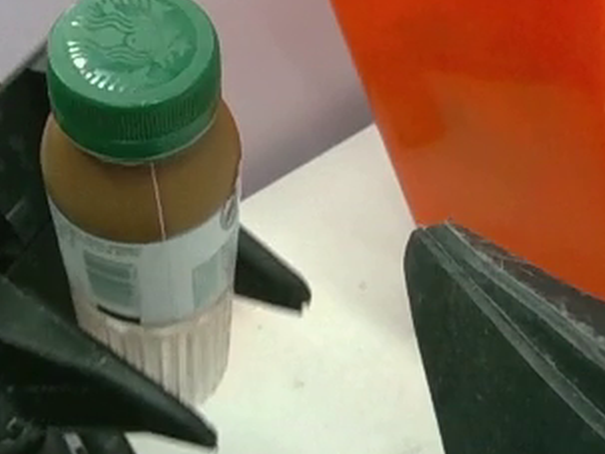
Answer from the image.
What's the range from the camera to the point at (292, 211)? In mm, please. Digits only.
924
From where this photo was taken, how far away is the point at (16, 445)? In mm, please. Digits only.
609
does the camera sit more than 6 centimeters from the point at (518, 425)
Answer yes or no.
yes
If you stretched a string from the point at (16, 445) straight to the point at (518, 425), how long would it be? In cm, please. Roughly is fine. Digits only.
56
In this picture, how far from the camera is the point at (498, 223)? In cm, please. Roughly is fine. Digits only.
67
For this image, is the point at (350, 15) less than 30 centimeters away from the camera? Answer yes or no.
no
